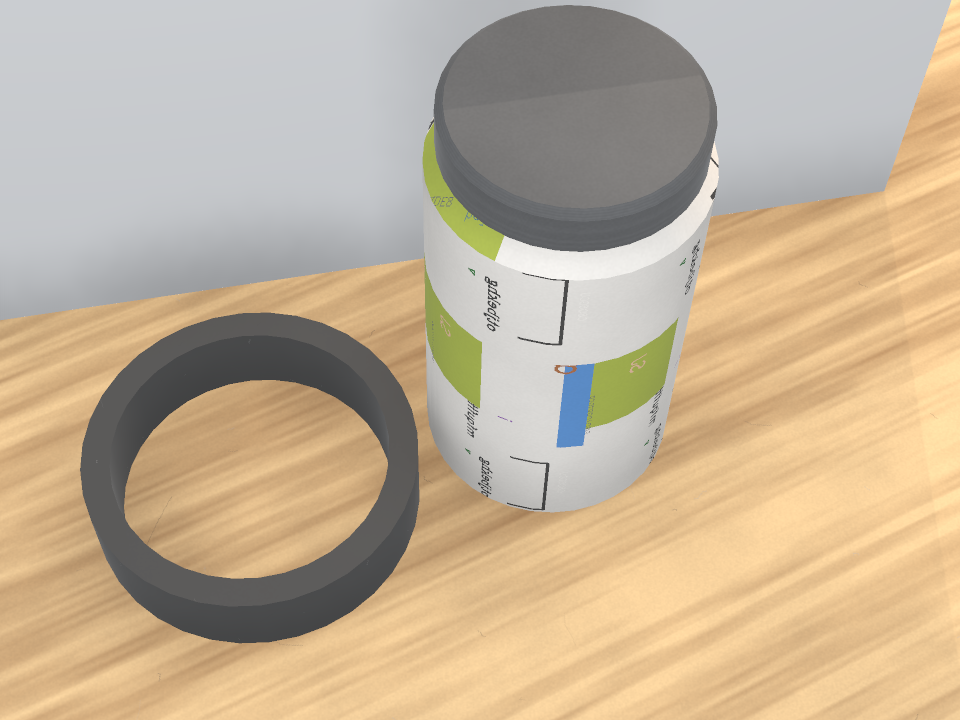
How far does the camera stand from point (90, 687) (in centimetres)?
44.4

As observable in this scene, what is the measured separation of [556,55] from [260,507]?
0.540ft

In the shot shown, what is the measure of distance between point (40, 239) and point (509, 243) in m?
0.169

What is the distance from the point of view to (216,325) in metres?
0.478

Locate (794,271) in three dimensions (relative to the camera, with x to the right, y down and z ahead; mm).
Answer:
(98, -28, 522)

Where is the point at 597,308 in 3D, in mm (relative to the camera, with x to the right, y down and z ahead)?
(27, -12, 384)

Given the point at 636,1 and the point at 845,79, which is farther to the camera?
the point at 845,79

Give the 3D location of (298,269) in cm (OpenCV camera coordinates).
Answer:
(-5.6, -2.8, 51.4)

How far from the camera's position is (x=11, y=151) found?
1.463ft

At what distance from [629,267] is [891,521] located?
0.146 metres

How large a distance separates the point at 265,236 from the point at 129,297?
4.8cm

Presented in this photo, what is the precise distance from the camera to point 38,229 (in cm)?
47.5

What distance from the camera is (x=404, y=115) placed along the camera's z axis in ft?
1.522

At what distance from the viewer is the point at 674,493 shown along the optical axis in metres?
0.479

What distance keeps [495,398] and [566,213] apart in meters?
0.078

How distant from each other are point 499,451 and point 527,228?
0.096 m

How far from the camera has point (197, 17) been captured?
1.371 feet

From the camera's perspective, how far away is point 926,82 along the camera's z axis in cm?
56.5

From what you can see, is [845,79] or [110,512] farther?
[845,79]

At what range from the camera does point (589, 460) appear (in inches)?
17.55
